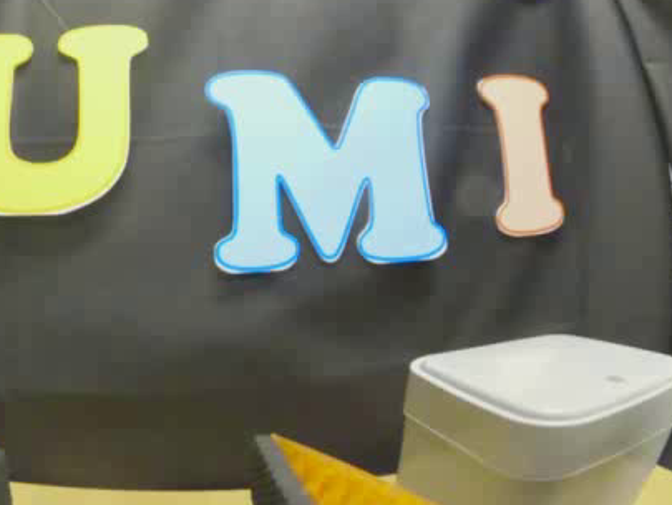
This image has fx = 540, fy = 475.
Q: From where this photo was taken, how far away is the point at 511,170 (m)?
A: 0.937 m
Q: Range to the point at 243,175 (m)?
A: 0.755 m
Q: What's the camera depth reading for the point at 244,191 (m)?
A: 0.757 m
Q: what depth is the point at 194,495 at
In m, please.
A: 0.717 m
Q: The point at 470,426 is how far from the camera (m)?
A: 0.402 m
